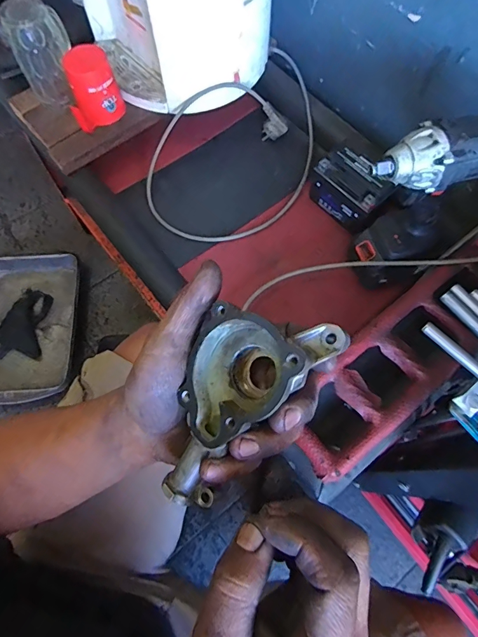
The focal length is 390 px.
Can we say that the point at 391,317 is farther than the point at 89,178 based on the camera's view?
No

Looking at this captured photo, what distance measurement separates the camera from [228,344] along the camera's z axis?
0.805 feet

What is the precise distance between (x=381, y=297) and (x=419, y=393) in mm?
182

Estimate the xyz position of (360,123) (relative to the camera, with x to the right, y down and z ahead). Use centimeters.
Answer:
(20.7, -33.3, 66.6)

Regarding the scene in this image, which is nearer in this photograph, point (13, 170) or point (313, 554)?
point (313, 554)

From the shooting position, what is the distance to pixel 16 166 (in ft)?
3.65

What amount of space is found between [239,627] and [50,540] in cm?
34.0

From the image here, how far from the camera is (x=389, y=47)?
0.55 meters

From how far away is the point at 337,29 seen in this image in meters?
0.60

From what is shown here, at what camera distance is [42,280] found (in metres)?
0.95

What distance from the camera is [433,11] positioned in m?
0.48

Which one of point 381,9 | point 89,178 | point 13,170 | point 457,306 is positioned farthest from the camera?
point 13,170

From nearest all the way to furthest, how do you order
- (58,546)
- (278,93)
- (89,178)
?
(58,546) < (89,178) < (278,93)

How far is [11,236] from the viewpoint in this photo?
1015 millimetres

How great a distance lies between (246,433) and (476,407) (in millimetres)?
213

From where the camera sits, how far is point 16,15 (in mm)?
535

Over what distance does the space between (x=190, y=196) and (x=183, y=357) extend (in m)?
0.48

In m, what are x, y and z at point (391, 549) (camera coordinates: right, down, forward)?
(0.291, 0.442, 0.748)

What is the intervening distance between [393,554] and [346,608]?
70.9cm

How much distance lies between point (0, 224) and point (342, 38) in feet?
2.99

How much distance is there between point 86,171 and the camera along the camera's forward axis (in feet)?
2.06

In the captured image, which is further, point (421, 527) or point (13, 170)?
point (13, 170)

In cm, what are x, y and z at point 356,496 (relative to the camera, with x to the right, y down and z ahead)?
(23.3, 35.2, 77.5)
